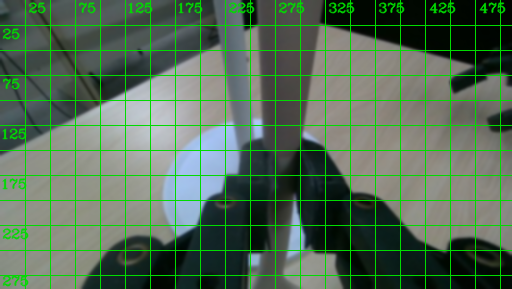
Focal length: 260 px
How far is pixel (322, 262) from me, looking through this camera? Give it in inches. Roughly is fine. About 10 in.
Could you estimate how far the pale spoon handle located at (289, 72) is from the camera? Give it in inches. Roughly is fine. About 3 in.
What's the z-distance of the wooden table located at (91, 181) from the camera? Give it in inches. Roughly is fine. About 13 in.
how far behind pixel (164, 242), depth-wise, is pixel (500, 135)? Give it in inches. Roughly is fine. About 3 in.
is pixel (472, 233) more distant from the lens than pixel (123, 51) No.
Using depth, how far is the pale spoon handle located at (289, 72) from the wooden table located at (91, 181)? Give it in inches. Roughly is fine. About 14 in.
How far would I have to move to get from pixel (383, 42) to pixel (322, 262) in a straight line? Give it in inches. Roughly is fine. About 19 in.
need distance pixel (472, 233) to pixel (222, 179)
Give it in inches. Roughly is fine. About 11 in.
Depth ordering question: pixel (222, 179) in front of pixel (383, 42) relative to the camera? Yes.
